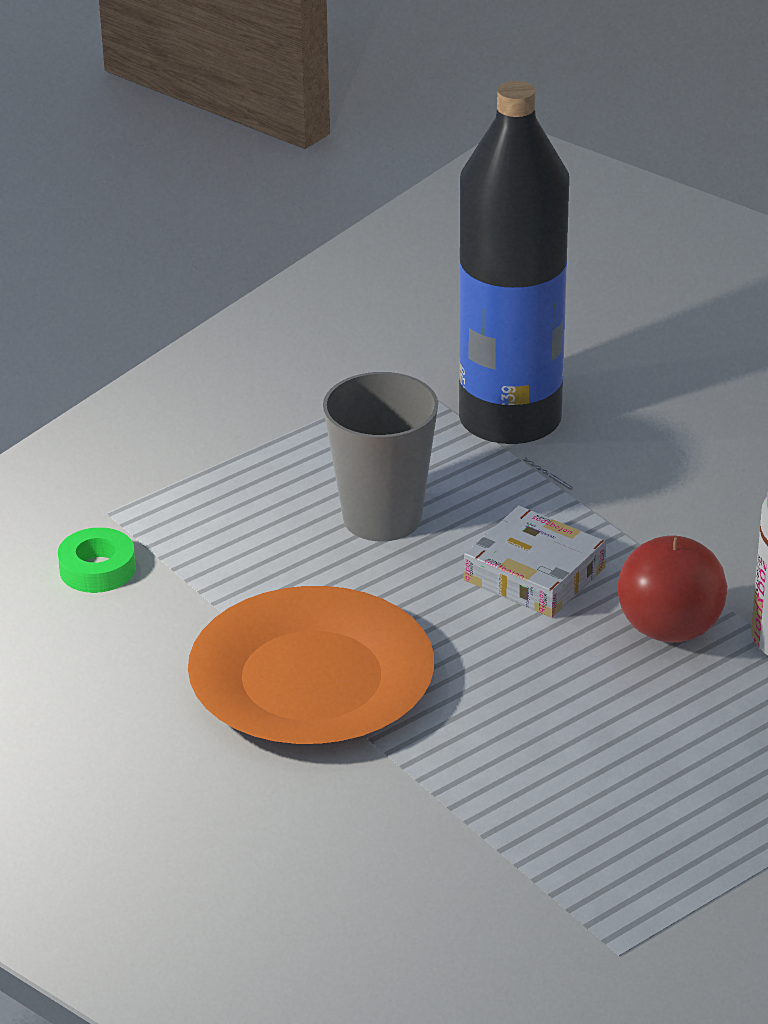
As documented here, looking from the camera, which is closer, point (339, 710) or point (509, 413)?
point (339, 710)

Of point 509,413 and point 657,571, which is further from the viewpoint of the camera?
point 509,413

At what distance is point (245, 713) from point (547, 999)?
34.7 cm

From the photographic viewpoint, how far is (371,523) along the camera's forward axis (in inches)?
87.53

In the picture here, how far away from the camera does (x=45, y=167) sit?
432.3cm

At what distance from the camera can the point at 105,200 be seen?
4.240 m

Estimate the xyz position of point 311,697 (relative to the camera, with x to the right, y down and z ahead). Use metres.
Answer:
(-0.054, 0.139, 2.076)

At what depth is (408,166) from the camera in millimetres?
4312

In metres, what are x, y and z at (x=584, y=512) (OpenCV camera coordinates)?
(0.163, 0.000, 2.264)

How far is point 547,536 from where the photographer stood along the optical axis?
2.193m

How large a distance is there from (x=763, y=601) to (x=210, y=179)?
2342 mm

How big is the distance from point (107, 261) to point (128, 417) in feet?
5.742

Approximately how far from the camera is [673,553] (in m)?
2.094

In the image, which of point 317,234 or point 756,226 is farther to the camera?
point 317,234

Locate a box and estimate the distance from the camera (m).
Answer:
(534, 561), 2.168 m

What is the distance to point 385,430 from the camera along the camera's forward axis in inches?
88.71

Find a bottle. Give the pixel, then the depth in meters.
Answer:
(512,276), 2.243 meters

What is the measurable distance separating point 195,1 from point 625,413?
7.073 feet

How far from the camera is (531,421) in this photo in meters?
2.332
